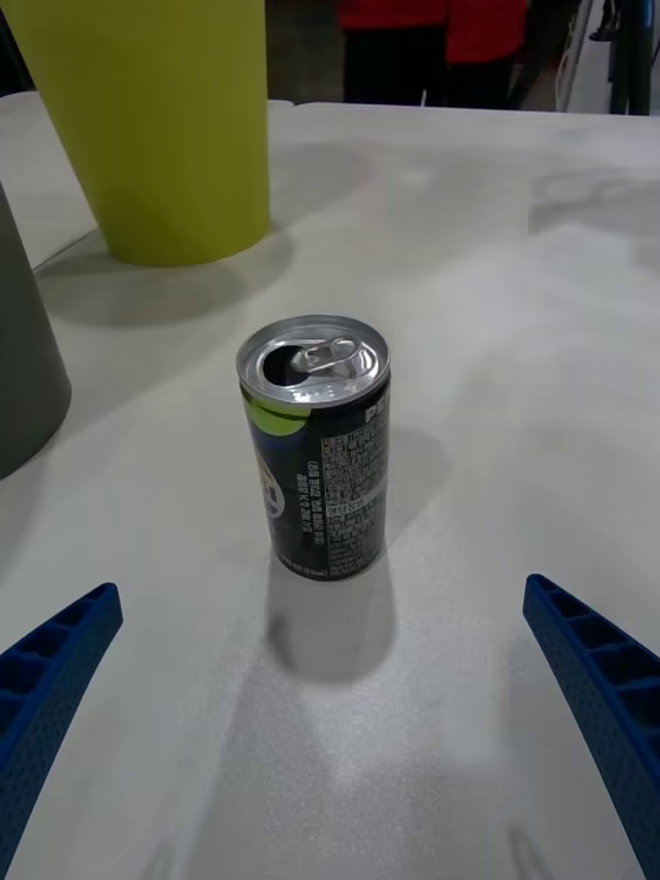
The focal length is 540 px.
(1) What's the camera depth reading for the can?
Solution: 7.1 inches
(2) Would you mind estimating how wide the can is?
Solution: 1.9 inches
